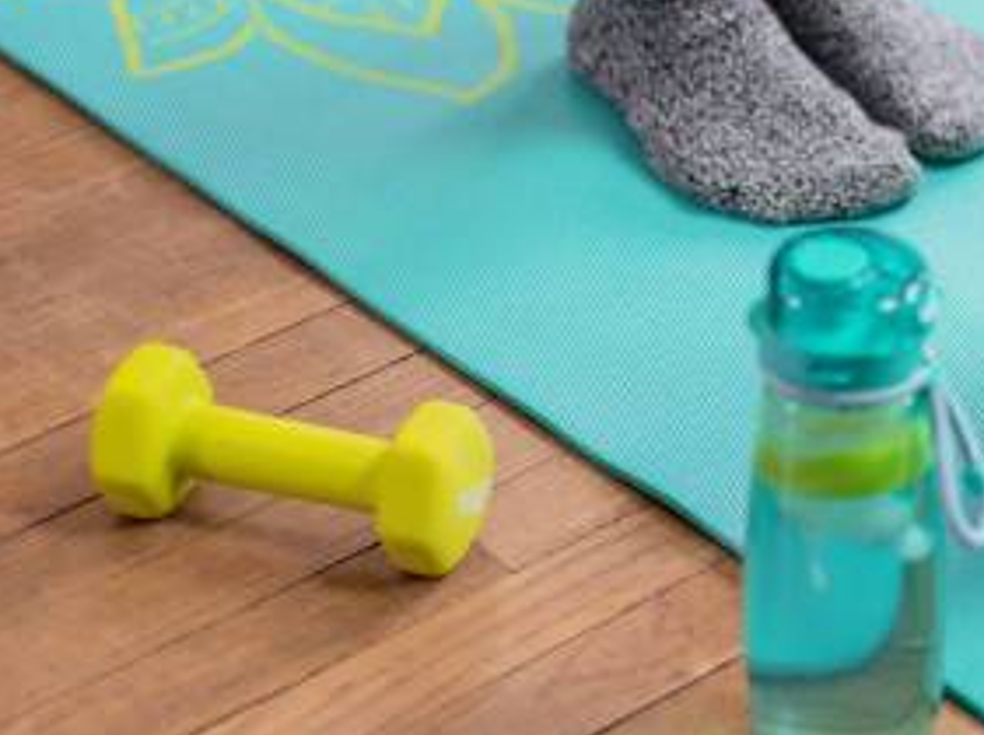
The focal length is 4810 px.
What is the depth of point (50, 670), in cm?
193.1
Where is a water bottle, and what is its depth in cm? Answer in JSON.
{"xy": [852, 516], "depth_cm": 181.5}
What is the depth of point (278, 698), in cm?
192.2
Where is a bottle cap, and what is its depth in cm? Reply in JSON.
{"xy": [845, 309], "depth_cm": 177.1}
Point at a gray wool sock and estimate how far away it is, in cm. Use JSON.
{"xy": [712, 40], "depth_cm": 225.3}
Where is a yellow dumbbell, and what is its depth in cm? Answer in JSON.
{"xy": [292, 460], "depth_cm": 198.6}
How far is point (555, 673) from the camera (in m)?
1.944
